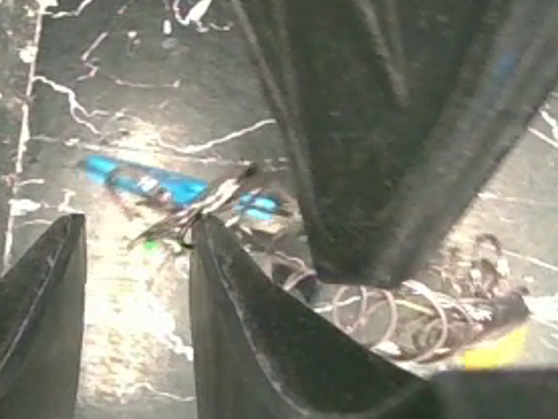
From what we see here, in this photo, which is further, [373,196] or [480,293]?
[480,293]

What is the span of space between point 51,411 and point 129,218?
26.7 cm

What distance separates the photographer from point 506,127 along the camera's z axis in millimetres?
123

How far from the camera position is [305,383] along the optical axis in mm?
77

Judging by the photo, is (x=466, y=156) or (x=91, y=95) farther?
(x=91, y=95)

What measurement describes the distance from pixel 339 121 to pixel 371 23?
0.019 meters

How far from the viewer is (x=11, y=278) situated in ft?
0.350

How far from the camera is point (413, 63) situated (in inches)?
4.69

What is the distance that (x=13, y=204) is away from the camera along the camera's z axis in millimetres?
365

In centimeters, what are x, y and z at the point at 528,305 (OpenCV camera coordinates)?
(10.1, 3.8, 35.1)

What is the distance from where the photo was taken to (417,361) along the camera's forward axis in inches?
13.87

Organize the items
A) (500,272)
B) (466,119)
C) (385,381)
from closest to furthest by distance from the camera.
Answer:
(385,381)
(466,119)
(500,272)

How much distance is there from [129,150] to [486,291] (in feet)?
0.542

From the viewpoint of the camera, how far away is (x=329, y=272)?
0.463 feet

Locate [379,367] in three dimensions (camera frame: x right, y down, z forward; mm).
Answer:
(10, 16, 84)

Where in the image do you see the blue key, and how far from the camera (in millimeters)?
[156,182], 360 millimeters

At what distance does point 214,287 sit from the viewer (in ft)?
0.367

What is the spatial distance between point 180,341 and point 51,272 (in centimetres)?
25.5
